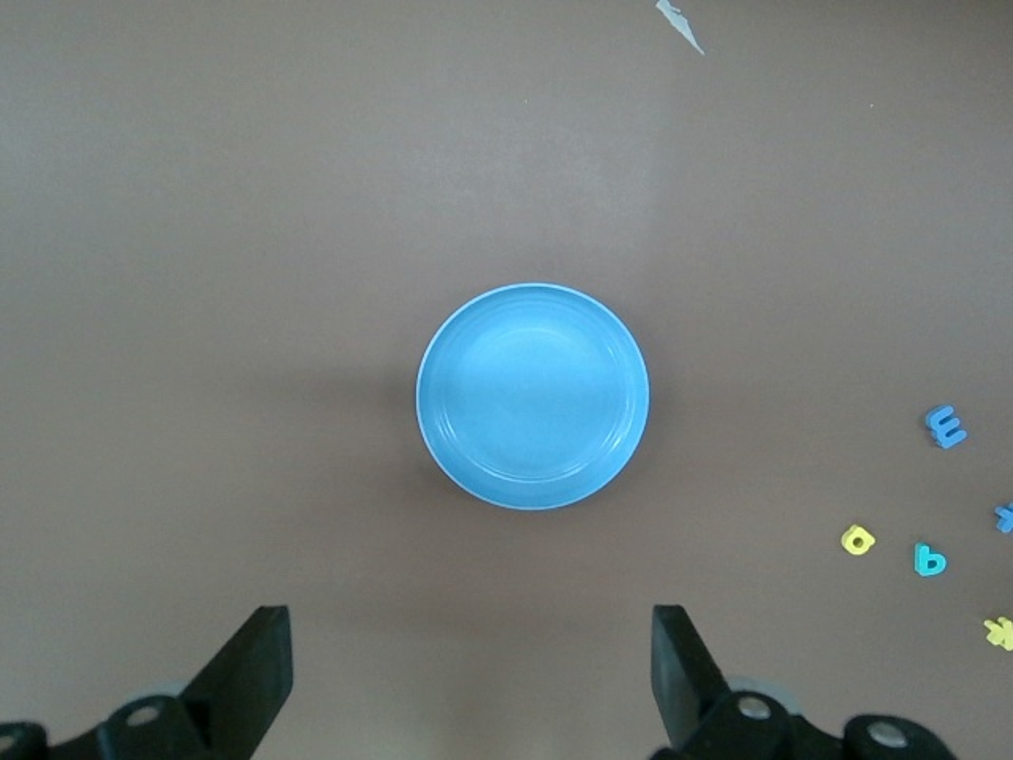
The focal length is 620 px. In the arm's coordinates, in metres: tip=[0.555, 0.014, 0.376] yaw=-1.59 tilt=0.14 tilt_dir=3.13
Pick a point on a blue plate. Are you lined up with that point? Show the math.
Blue plate: pixel (532, 395)
Where the gripper would land: (498, 360)
Gap right in the picture ≈ 0.029 m
Gap up in the picture ≈ -0.031 m
Picture right, in the arm's axes = (cos(yaw), sin(yaw)) = (cos(-1.59), sin(-1.59)) = (-0.019, -1.000)
Picture up, in the arm's axes = (-sin(yaw), cos(yaw)) = (1.000, -0.019)
Move = gap right · picture right + gap up · picture up = 0.029 · (-0.019, -1.000) + (-0.031) · (1.000, -0.019) = (-0.032, -0.028) m
New position = tip + move = (0.555, 0.014) + (-0.032, -0.028) = (0.523, -0.014) m
Length of the move = √((-0.032)² + (-0.028)²) = 0.043 m
Lined up (within 0.02 m)? 0.043 ≥ 0.02, so no
